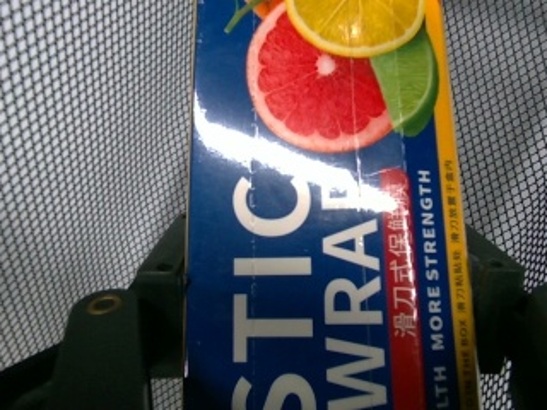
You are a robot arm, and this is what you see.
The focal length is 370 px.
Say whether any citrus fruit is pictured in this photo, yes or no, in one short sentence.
Yes, citrus fruit is pictured.
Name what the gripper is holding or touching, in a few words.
a blue box of plastic wrap
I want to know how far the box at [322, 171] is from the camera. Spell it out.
Seven centimetres.
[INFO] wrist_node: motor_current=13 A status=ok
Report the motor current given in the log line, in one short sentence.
The motor current is 13 A.
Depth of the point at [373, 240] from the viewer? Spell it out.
Seven centimetres.
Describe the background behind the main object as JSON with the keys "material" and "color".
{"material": "mesh", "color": "grey"}
